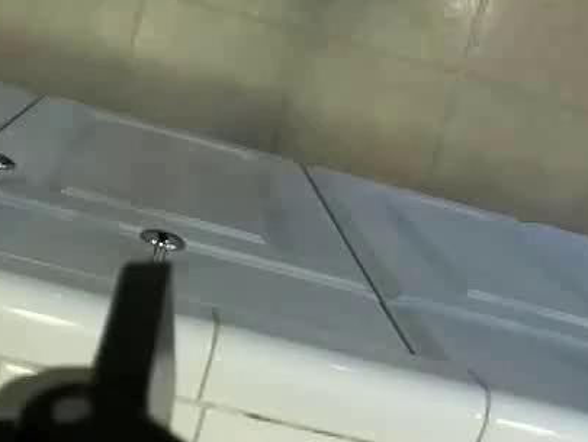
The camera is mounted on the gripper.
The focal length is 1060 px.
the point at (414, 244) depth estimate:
1.03 metres.
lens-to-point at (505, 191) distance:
1.57 metres.
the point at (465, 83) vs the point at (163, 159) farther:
The point at (465, 83).
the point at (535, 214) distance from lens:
1.58 metres.
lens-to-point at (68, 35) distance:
1.48 metres.
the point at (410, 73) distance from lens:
1.53 metres.
